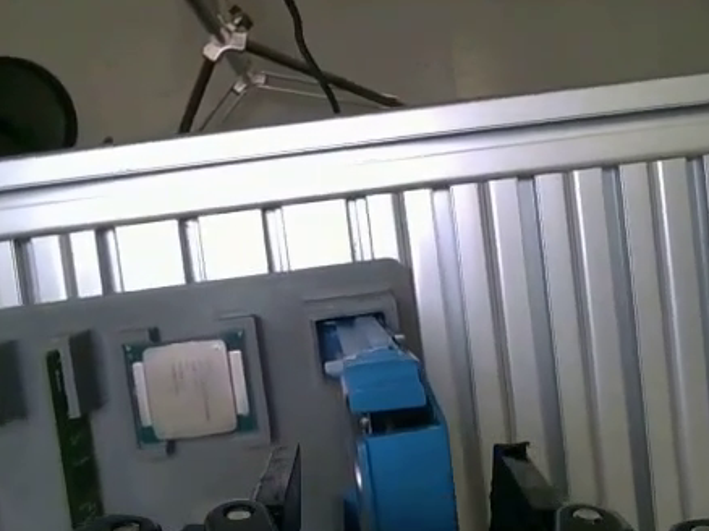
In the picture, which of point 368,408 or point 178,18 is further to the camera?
point 178,18

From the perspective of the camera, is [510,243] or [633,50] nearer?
[510,243]

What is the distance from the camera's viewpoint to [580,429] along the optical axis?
30.2 centimetres

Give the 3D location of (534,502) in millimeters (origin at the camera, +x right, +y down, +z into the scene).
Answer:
(33, 43, 115)

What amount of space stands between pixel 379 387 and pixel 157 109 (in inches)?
43.08

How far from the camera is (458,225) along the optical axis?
299 millimetres

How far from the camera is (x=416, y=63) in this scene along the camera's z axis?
1121 mm

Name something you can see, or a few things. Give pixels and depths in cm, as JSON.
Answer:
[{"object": "chip", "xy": [188, 386], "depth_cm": 27.9}]

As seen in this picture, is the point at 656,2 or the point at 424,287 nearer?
the point at 424,287

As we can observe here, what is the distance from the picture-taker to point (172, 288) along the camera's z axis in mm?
292

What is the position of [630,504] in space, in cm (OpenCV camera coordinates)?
(13.3, 11.5, 30.3)

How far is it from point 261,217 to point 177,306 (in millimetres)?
57

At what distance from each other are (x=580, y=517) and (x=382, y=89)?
3.540 feet

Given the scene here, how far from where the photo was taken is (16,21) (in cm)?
112.9

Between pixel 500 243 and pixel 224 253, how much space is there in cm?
13.0

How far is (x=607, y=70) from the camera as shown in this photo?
1124mm

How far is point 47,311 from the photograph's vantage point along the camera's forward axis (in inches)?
11.43

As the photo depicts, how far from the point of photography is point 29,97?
1110 mm
